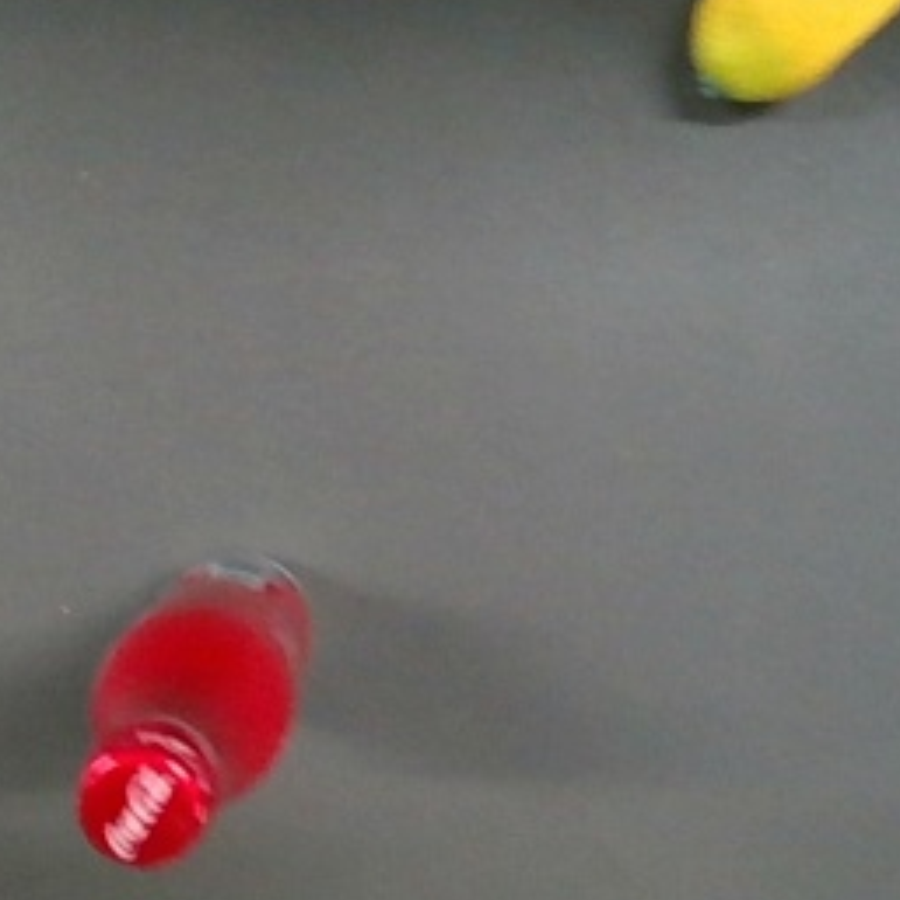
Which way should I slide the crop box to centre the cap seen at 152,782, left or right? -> left
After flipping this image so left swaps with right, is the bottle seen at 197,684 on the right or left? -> right
